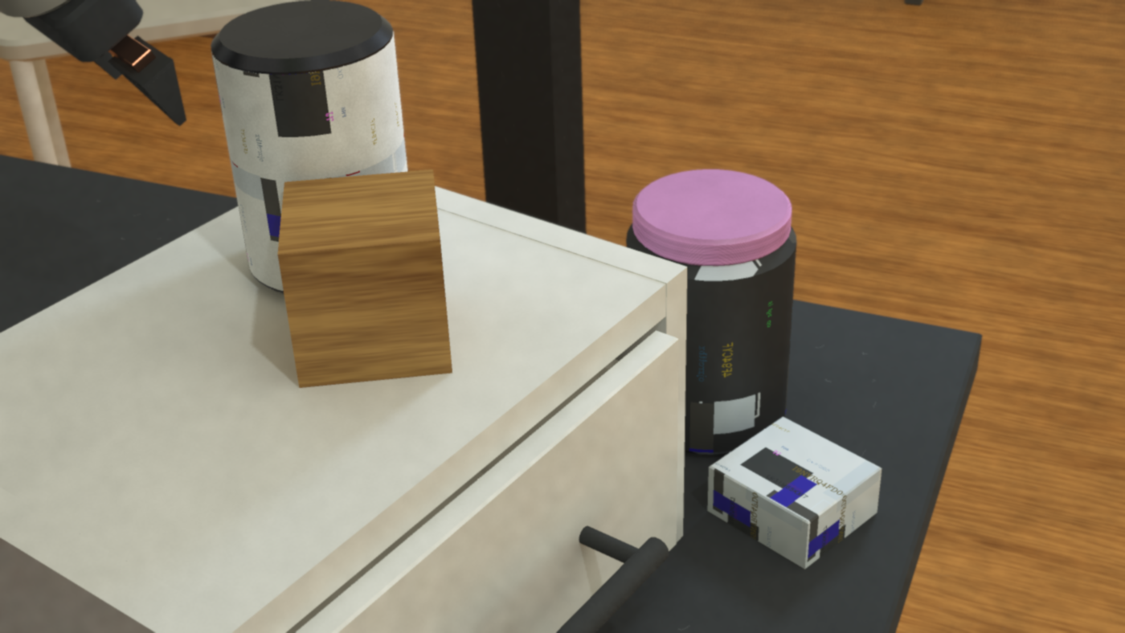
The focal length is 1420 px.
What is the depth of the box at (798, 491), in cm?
69.6
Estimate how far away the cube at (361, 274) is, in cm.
57.5
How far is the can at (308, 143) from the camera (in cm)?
57.8
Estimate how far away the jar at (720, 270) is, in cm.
75.3
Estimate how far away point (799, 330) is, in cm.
85.8
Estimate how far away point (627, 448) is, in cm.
59.9
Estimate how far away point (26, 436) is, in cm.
53.2
